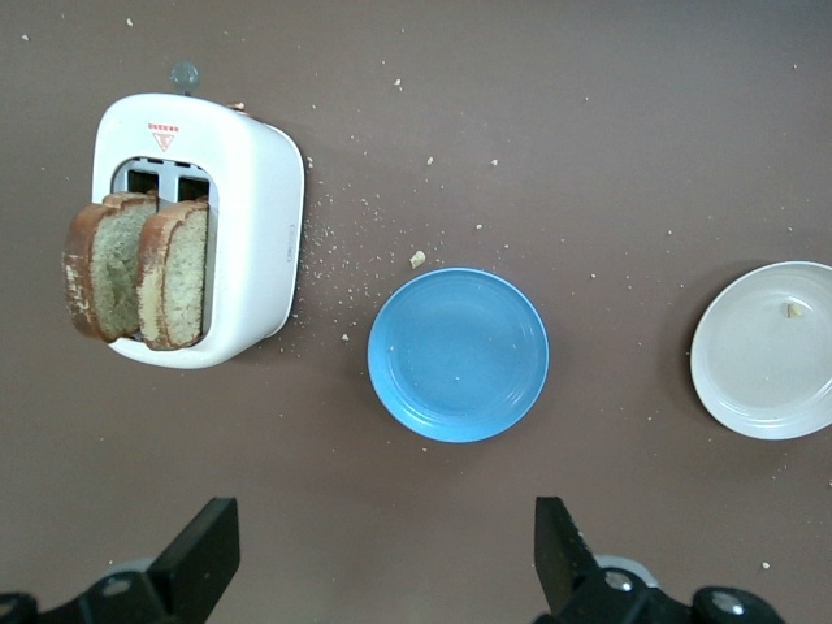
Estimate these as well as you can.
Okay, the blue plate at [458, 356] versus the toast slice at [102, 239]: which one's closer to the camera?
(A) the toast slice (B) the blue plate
(A) the toast slice
